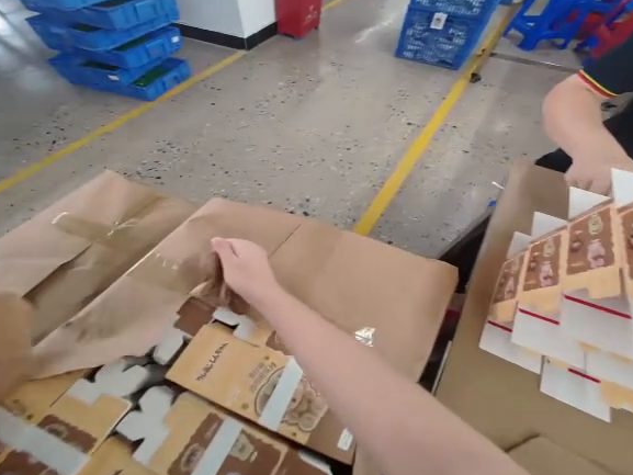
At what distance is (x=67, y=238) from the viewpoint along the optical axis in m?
0.65

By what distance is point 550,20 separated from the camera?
2.02m

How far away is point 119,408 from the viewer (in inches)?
15.92

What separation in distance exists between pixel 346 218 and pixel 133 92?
1.41 meters

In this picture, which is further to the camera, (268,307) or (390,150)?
(390,150)

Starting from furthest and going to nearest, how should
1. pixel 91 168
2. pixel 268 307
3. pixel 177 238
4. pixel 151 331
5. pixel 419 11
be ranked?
pixel 419 11
pixel 91 168
pixel 177 238
pixel 151 331
pixel 268 307

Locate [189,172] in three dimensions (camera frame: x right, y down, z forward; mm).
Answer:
(-569, -378, 1463)

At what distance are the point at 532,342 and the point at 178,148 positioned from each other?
1.57 meters

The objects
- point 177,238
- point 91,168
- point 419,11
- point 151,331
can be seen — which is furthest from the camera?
point 419,11

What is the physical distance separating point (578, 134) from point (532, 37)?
260.0cm

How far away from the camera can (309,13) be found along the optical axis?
6.137 feet

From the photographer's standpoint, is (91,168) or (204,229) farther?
(91,168)

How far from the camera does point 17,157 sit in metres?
1.50

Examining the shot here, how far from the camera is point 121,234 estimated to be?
642mm

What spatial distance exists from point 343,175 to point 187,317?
1203 millimetres

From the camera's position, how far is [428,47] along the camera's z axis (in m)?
1.90

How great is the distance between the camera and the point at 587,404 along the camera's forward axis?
440mm

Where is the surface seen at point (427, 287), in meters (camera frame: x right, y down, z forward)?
(0.145, 0.081, 0.478)

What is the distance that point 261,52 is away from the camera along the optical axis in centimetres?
187.6

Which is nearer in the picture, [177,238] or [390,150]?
[177,238]

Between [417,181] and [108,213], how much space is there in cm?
123.9

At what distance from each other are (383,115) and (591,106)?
130.4cm

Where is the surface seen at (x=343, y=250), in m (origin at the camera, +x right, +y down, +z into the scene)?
(0.036, 0.020, 0.473)
